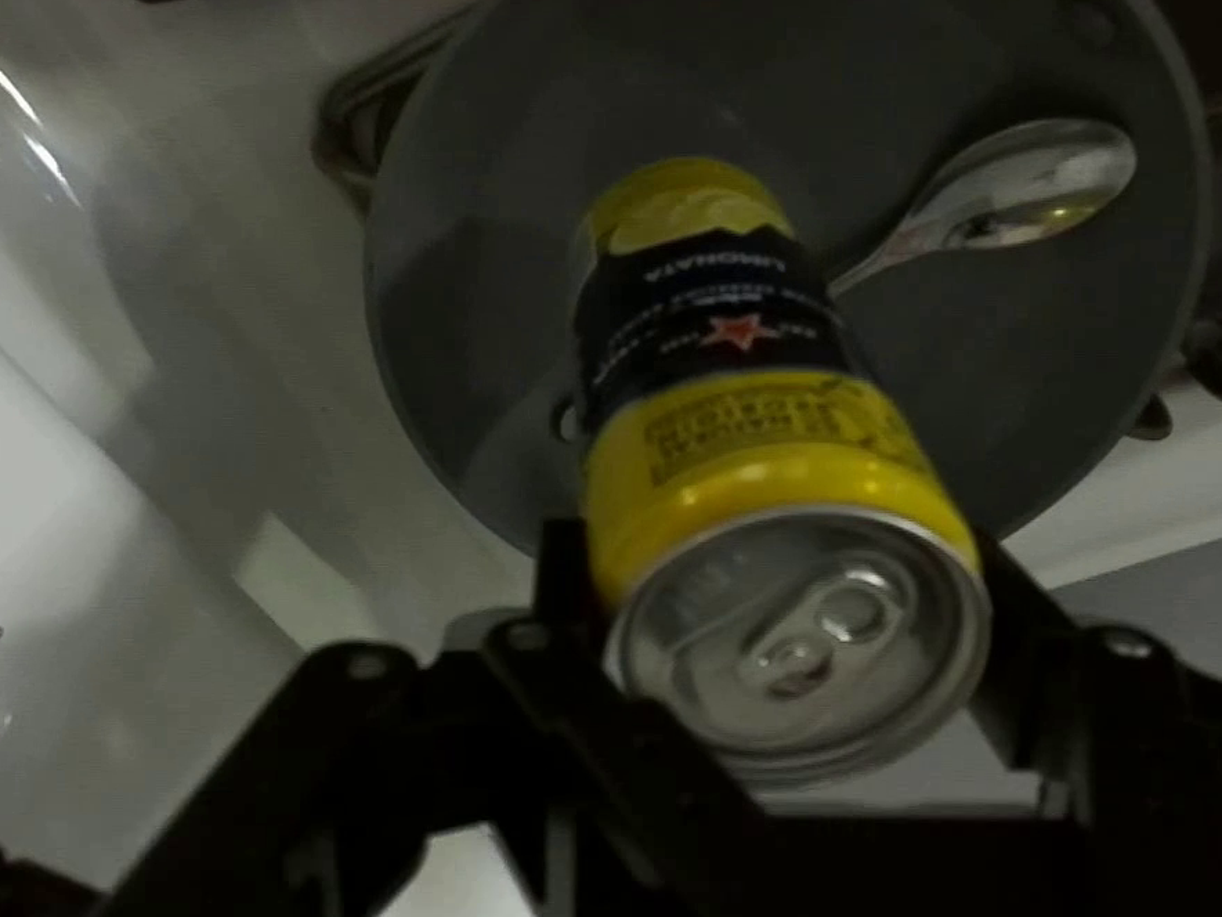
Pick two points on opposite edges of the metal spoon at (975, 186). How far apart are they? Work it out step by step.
Physical size ≈ 2.8 cm
Endpoints: (965, 150), (992, 249)
Apparent size = √((992 − 965)² + (249 − 150)²) = 103 px
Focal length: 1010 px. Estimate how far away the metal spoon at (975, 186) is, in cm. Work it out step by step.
Depth = focal length × physical size ÷ apparent size = 1010 × 2.8 ÷ 103 = 27.5 cm
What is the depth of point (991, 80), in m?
0.255
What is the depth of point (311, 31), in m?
0.289
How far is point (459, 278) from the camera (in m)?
0.281
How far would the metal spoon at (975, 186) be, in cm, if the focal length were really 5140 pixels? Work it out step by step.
Depth = focal length × physical size ÷ apparent size = 5140 × 2.8 ÷ 103 = 139.7 cm
